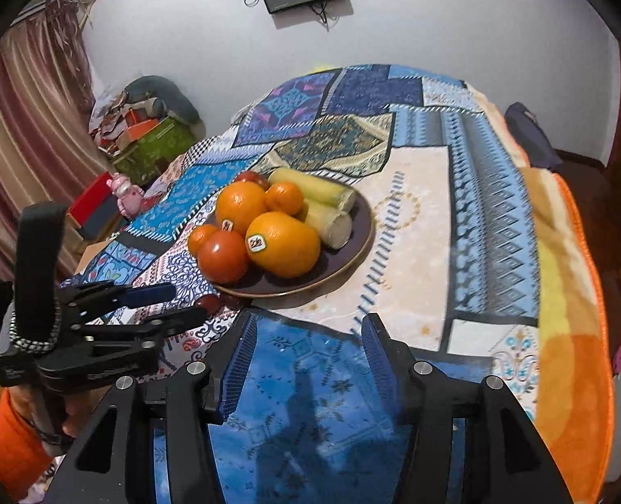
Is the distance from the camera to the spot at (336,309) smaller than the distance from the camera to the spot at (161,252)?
yes
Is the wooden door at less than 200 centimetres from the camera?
not in the image
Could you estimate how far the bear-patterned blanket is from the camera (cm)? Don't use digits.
not in this picture
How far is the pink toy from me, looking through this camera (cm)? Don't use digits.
eighty-two centimetres
